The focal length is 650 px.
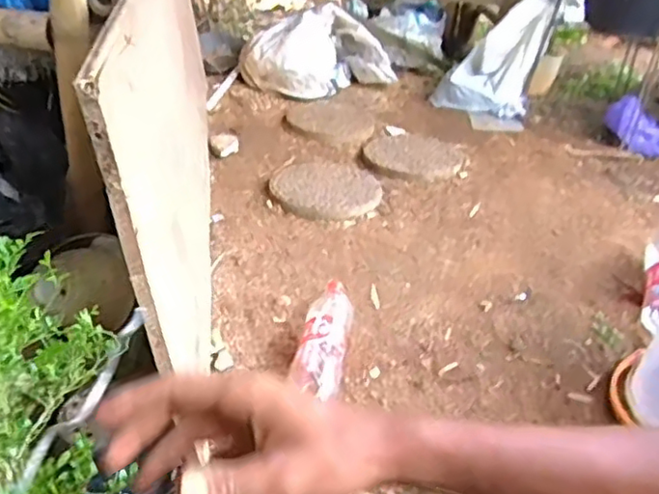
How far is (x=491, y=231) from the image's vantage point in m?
1.622

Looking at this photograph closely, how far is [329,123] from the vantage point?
2164 millimetres

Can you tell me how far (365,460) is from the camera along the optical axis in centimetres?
32.7

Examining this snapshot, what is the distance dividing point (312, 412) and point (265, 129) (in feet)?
6.123

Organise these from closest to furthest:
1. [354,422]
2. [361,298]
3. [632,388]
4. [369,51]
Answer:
[354,422], [632,388], [361,298], [369,51]

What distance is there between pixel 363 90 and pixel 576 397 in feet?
5.487

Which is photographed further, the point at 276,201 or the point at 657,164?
the point at 657,164

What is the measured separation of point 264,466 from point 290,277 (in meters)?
1.111

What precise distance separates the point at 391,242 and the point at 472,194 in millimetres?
400

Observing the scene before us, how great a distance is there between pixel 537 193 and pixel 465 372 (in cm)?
81.4

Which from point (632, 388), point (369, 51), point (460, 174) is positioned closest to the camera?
point (632, 388)

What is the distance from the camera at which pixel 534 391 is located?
46.88 inches

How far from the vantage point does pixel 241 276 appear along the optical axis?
1.399m

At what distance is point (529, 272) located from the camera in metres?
1.473

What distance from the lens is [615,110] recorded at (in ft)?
7.494

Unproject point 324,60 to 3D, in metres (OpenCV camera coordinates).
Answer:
(-0.019, -0.703, 2.430)

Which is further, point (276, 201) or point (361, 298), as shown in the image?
point (276, 201)

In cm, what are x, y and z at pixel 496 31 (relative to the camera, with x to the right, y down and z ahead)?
(60.1, -77.7, 233.9)

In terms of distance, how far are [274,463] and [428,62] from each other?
255.8cm

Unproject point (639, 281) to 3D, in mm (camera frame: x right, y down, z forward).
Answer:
(691, 76, 1458)

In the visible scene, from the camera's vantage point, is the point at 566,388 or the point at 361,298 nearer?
the point at 566,388

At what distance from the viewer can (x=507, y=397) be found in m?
1.177

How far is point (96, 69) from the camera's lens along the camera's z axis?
61.9 cm
